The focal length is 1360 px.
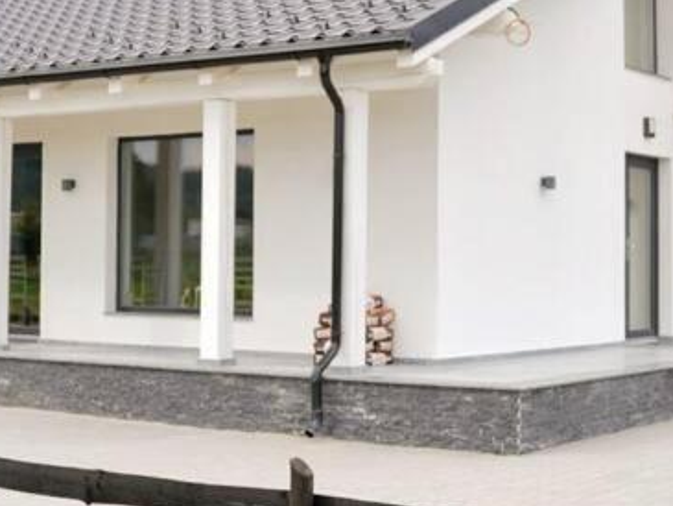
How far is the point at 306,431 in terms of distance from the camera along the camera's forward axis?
418 inches

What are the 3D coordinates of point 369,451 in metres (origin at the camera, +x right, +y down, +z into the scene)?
(0.24, 1.44, 9.99)

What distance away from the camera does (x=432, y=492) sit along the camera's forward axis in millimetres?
8337

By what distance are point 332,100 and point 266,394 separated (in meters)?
2.38

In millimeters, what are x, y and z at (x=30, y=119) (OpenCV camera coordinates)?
(-3228, -1409, 14211)

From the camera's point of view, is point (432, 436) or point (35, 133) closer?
point (432, 436)

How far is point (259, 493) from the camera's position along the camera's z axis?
4.97 m

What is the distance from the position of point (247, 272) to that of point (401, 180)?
1.94 m

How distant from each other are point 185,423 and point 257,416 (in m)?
0.73

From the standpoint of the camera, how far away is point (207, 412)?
11151mm

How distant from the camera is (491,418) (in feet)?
32.7

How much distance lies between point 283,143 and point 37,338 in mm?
3659

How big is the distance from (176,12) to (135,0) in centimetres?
140

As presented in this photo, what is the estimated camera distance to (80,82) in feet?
39.4

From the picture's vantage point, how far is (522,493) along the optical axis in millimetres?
8359

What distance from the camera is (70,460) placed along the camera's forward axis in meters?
9.30

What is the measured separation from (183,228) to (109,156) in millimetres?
1147

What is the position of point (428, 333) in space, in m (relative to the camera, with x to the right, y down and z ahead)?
(0.79, 0.68, 11.77)

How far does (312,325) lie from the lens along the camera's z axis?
12509 millimetres
